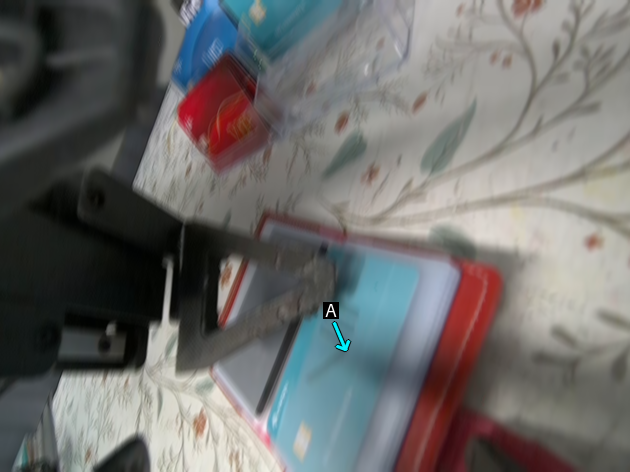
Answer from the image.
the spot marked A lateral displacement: Right by 1.5 cm.
